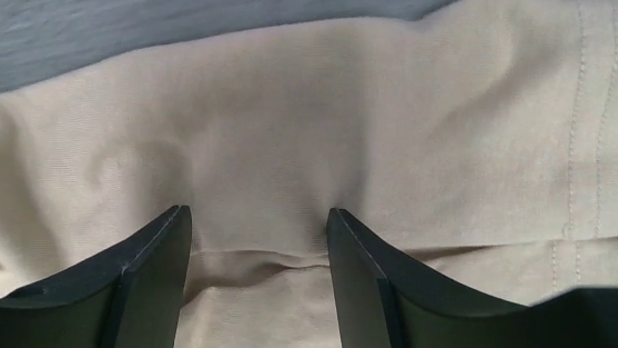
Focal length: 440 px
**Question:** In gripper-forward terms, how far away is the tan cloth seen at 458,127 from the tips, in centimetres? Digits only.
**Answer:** 1.6

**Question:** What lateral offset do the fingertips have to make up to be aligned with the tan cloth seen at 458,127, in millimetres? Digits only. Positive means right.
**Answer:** +64

